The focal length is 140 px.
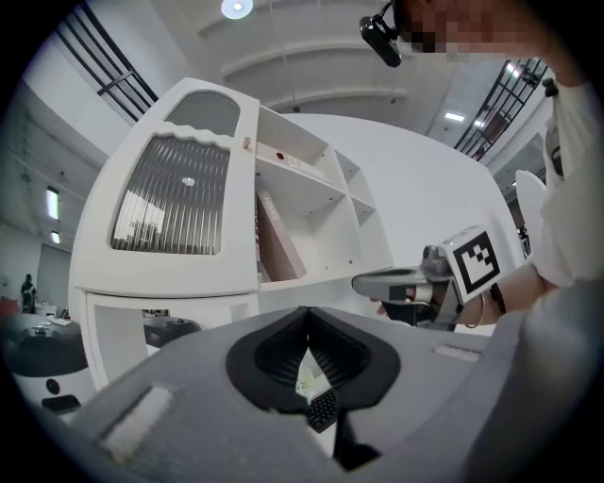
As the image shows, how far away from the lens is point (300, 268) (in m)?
0.389

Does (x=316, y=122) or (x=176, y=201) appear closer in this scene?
(x=176, y=201)

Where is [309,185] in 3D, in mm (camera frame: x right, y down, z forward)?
(20, -188, 474)

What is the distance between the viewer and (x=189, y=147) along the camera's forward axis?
8.63 inches

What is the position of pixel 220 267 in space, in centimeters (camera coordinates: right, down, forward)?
(-12.8, 4.3, 19.9)

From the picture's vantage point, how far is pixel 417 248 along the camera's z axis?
0.805m

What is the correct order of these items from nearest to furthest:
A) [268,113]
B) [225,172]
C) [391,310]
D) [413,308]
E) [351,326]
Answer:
[351,326] < [413,308] < [391,310] < [225,172] < [268,113]

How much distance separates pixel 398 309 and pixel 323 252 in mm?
466

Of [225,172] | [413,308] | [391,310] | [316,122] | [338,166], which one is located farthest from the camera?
[316,122]

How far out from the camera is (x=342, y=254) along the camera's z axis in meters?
0.564

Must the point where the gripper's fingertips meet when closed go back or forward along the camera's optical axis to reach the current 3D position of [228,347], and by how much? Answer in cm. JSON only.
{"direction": "back", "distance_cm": 5.6}

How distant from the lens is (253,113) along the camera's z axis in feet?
1.161

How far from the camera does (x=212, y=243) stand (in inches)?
8.13

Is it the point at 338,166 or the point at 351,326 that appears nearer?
the point at 351,326

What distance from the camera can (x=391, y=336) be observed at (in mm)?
60

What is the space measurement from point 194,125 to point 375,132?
172.3cm

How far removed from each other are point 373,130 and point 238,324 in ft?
6.349

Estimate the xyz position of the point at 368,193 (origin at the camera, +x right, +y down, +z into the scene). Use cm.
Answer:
(38.0, -26.8, 77.0)

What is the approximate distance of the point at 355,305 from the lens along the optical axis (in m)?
0.782

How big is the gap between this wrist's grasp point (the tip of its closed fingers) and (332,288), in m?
0.775

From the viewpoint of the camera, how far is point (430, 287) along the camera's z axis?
0.131 m

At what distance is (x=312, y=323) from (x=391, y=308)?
0.168 m

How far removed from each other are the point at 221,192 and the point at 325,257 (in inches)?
19.61

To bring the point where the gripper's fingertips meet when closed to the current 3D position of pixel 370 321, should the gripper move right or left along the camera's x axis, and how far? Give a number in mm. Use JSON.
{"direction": "right", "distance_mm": 35}

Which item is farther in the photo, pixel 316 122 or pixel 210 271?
pixel 316 122

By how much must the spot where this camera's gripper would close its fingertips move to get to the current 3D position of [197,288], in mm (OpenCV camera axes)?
(-159, 16, 61)

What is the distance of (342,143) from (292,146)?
0.844 m
